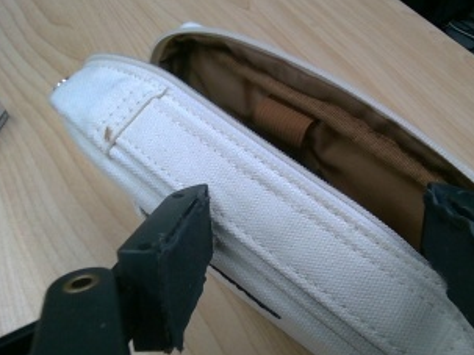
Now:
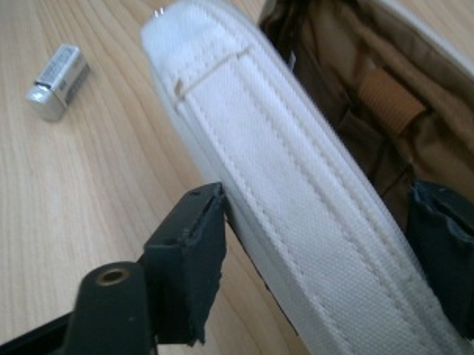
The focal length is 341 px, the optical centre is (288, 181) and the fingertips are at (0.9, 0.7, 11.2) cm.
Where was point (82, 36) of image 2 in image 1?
out of view
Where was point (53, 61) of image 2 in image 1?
out of view
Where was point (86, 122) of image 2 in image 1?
[6, 163]
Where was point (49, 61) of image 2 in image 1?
out of view
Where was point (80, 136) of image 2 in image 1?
[0, 176]
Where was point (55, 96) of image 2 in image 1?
out of view
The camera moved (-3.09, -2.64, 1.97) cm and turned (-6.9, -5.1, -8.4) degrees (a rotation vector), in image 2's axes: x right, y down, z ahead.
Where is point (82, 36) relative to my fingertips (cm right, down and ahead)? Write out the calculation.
Match in image 1: out of view, so can't triangulate
Depth by eye ≈ 22.5 cm
Right of the camera ≈ -13.8 cm
Down from the camera ≈ -9.6 cm
From the fingertips = (right, down, depth) − fingertips = (-13.8, -9.6, 22.5) − (0.9, 0.7, 11.2) = (-14.7, -10.3, 11.3) cm
Would the fingertips close on that exact spot? no
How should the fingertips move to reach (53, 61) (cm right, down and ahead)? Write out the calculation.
Match in image 1: out of view, so can't triangulate
Depth by eye ≈ 19.3 cm
Right of the camera = (x − centre x) × depth ÷ focal length = (53 − 288) × 19.3 ÷ 341 = -13.3 cm
Down from the camera = (y − centre y) × depth ÷ focal length = (61 − 181) × 19.3 ÷ 341 = -6.8 cm
From the fingertips = (right, down, depth) − fingertips = (-13.3, -6.8, 19.3) − (0.9, 0.7, 11.2) = (-14.2, -7.5, 8.1) cm
Would the fingertips close on that exact spot? no
